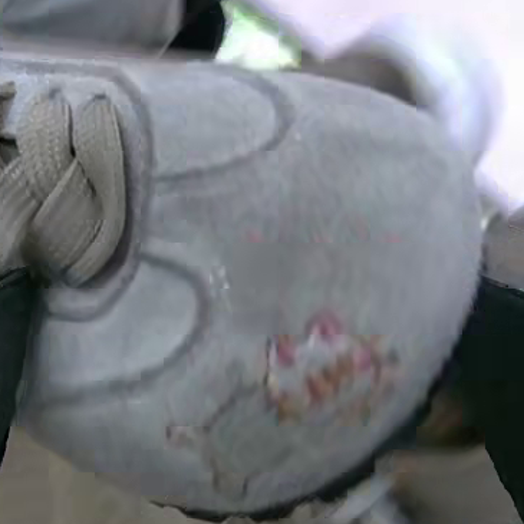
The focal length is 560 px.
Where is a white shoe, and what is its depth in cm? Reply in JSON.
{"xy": [254, 241], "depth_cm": 7.8}
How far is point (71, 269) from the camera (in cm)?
8.8
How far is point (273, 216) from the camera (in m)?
0.08
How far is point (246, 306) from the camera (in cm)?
7.6
